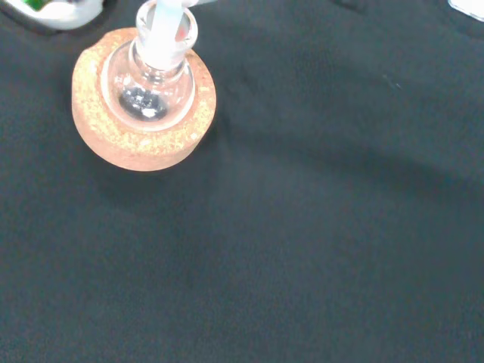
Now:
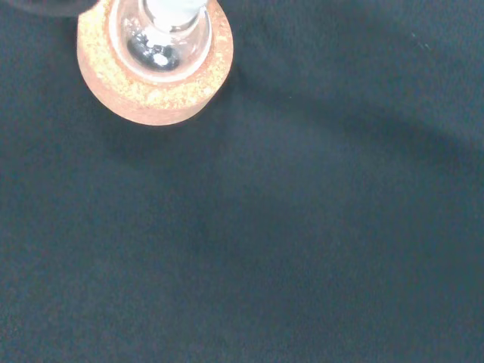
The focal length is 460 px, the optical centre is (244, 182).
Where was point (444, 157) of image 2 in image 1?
[424, 187]
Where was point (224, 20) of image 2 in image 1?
[206, 73]
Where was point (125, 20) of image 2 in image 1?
[116, 77]
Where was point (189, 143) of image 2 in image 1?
[179, 186]
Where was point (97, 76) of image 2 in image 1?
[91, 128]
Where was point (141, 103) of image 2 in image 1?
[133, 151]
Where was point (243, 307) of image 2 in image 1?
[240, 342]
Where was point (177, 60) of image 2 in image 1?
[164, 110]
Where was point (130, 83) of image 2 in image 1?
[122, 133]
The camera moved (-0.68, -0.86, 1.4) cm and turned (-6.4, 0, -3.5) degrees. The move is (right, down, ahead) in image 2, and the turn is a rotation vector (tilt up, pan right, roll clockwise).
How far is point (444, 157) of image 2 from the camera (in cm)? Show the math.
Same point in image 1: (424, 187)
Lens distortion: small
Without the rotation = (424, 187) rotated by (6.4, 0, 3.5) degrees = (426, 147)
Parallax in x = 426 - 444 = -18 px
Pixels from centre = 426 - 244 = 182 px
Depth = (focal length * move right - pixels from centre * move ahead) / parallax = (460 * (-0.68) - 182 * 1.4) / (-18) = (-312.8 - 254.8) / (-18) = -567.6 / (-18) = 31.5 cm
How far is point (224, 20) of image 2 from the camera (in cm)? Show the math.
Same point in image 1: (206, 73)
Lens distortion: small
Without the rotation = (206, 73) rotated by (6.4, 0, 3.5) degrees = (213, 15)
Parallax in x = 213 - 224 = -11 px
Pixels from centre = 213 - 244 = -31 px
Depth = (focal length * move right - pixels from centre * move ahead) / parallax = (460 * (-0.68) - (-31) * 1.4) / (-11) = (-312.8 - (-43.4)) / (-11) = -269.4 / (-11) = 24.5 cm
